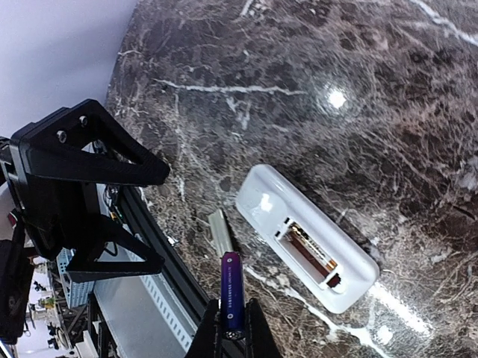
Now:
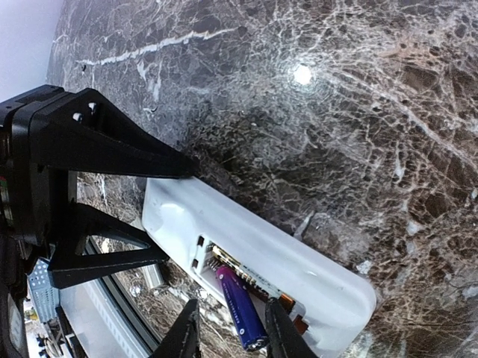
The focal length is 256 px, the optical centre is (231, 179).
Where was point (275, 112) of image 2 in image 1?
[330, 150]
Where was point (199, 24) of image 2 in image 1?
[282, 82]
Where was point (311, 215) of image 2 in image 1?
[346, 210]
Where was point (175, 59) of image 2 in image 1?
[262, 103]
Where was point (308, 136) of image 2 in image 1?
[347, 165]
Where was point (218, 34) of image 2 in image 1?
[296, 93]
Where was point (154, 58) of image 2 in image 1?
[243, 97]
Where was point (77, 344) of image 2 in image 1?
[104, 329]
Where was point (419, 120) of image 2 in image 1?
[408, 161]
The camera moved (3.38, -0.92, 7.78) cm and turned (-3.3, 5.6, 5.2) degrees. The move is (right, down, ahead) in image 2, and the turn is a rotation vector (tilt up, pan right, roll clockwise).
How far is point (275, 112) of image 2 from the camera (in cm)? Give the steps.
In image 1: (330, 150)
Lens distortion: too large to triangulate
Estimated depth ≈ 10.6 cm
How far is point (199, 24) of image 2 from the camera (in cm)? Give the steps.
In image 1: (282, 82)
Lens distortion: too large to triangulate
Estimated depth ≈ 12.9 cm
